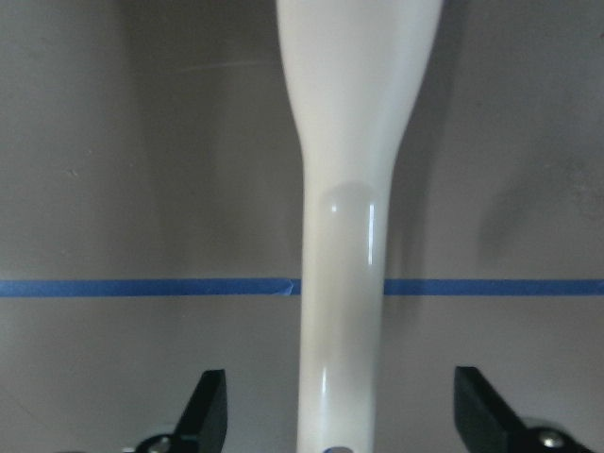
Is the surface at (149, 322) set back farther from the camera than the surface at (466, 82)?
=> Yes.
